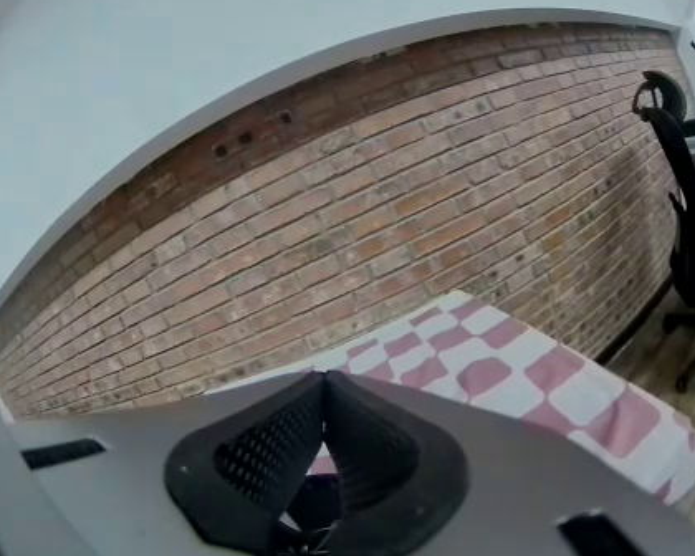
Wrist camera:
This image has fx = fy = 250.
Would point [262, 346] be more than 1 metre from the camera in this shot? Reply YES or NO.
NO
Estimate depth: point [134, 206]. Reply in plain English.
It's about 0.567 metres away.
Please tell me the depth of point [445, 68] as seen from the camera. Reply in plain English.
Approximately 0.554 metres.
How far is point [232, 401] from me, looking through this camera? Reply in plain English.
About 0.079 metres.
In this picture, how far from the camera is point [258, 282]? Reply in plain English.
Roughly 0.643 metres from the viewpoint.
